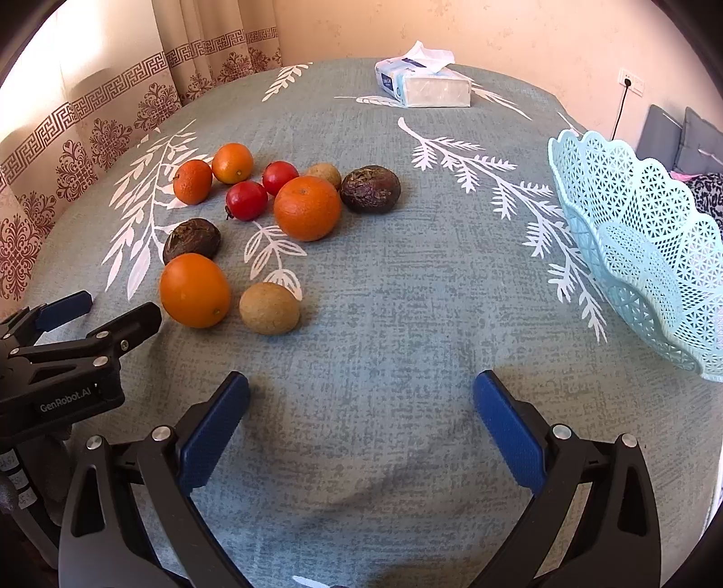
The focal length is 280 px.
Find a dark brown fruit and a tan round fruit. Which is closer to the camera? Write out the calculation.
Dark brown fruit: at (373, 188), depth ~ 15.8 cm
Tan round fruit: at (269, 309), depth ~ 11.7 cm
Compare the depths: 11.7 < 15.8
Closer: tan round fruit
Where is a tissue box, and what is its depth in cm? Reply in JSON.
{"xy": [405, 78], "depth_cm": 24.1}
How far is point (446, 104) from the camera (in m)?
0.272
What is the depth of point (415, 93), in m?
0.257
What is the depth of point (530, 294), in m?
0.130
